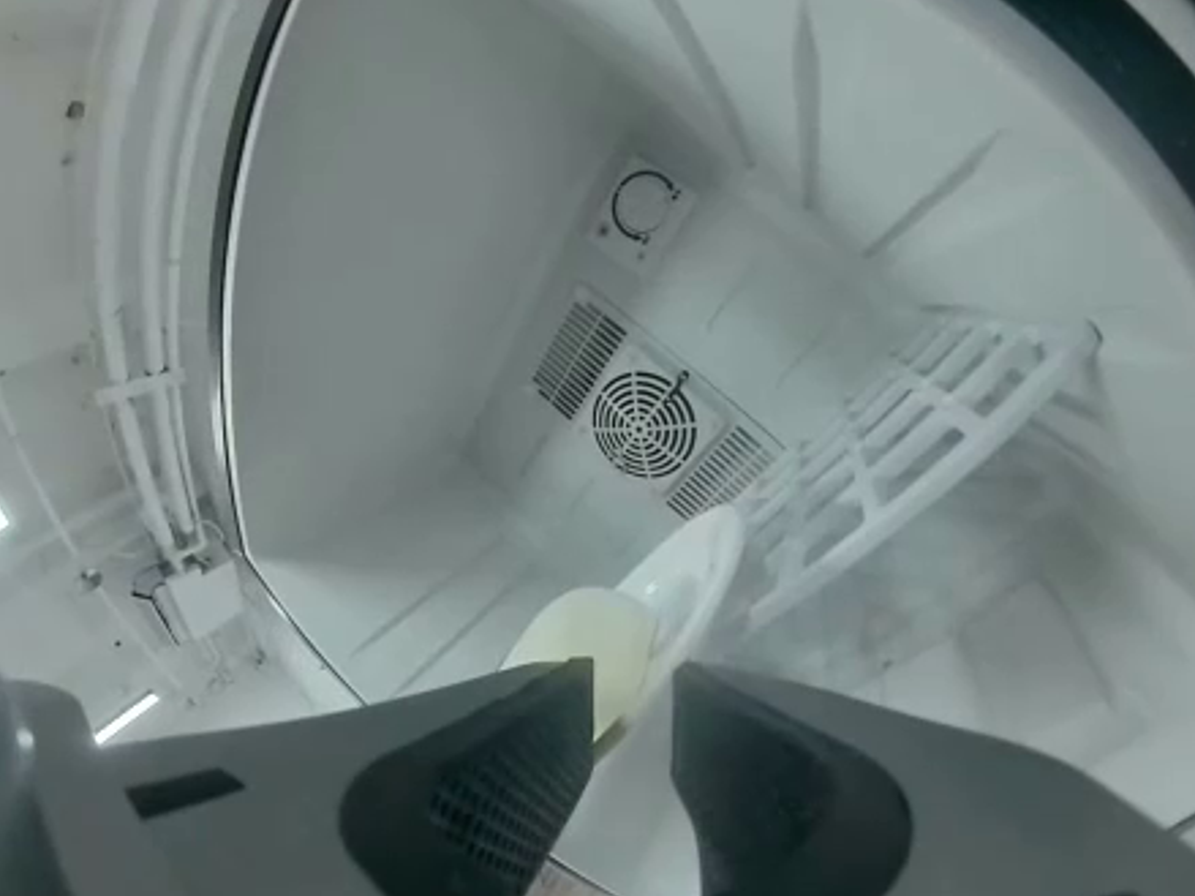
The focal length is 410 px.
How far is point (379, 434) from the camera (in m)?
0.27
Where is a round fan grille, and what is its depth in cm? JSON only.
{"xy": [643, 423], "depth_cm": 29.3}
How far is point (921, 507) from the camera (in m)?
0.09
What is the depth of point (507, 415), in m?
0.35
